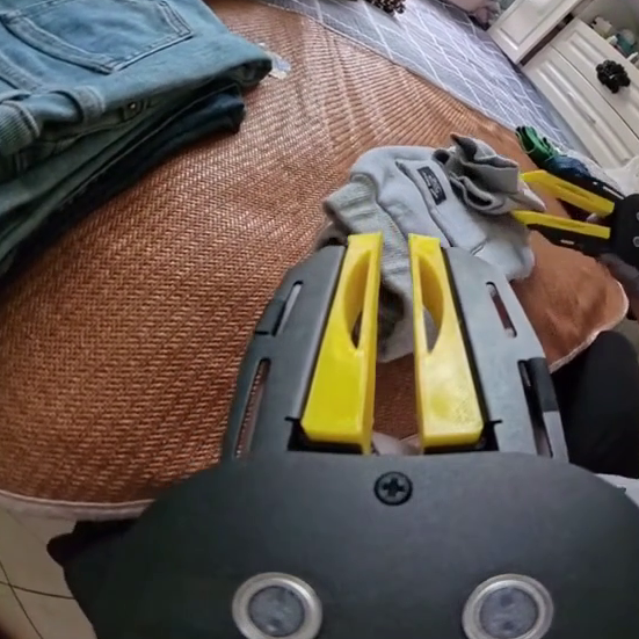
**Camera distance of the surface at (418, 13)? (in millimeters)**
About 1265 millimeters from the camera.

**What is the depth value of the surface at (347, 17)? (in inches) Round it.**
The surface at (347, 17) sits about 28 inches away.

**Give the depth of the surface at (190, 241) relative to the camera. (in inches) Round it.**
I'd say 11 inches.

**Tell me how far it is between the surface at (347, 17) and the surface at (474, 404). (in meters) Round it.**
~1.13 meters

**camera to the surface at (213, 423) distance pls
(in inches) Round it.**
The surface at (213, 423) sits about 10 inches away.

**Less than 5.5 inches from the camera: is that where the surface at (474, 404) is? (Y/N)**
Y

